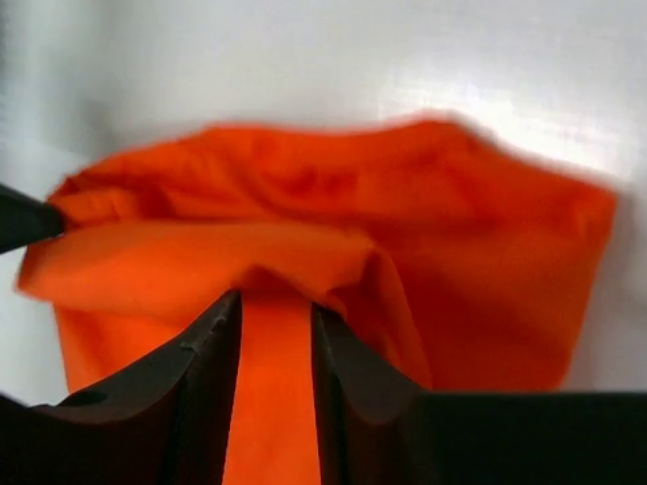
Does the orange t-shirt located at x=391, y=225 fall at a range of less than 10 cm from the camera?
Nope.
Does the surface at x=550, y=167 fall at a range of less than 40 cm from the camera?
Yep.
Does the surface at x=353, y=317 fall at a range of less than 30 cm from the camera?
Yep.
Does the surface at x=191, y=36 fall at a range of less than 10 cm from the camera?
Nope.
Does the surface at x=28, y=47 fall at a range of less than 20 cm from the camera?
Nope.
Does the surface at x=397, y=337 fall at a range of less than 7.8 cm from the camera?
Nope.
